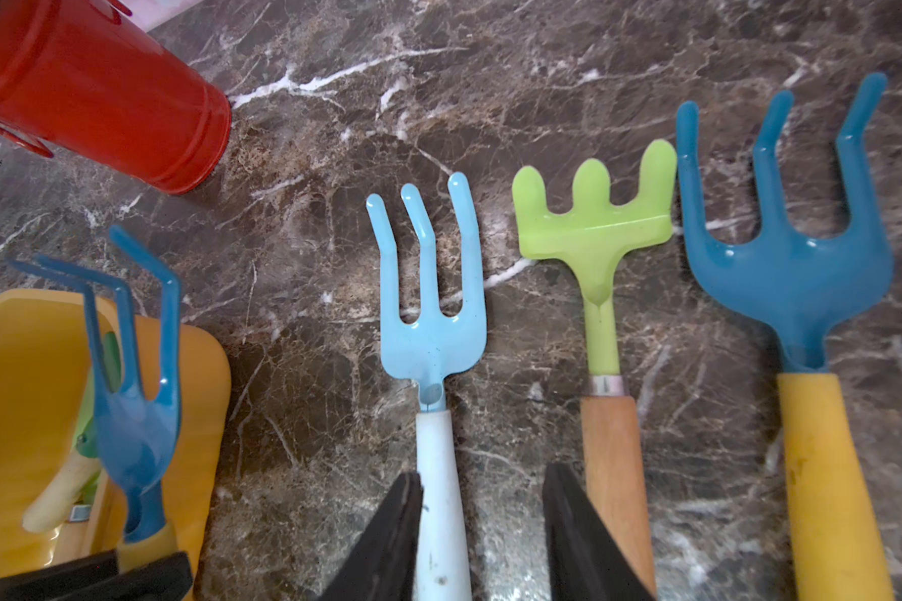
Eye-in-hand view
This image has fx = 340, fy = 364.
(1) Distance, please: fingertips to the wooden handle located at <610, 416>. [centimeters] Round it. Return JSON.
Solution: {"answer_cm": 7}
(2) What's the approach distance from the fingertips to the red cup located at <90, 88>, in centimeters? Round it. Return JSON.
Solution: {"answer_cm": 17}
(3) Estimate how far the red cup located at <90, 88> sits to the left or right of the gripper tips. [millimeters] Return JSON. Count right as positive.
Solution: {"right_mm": -233}
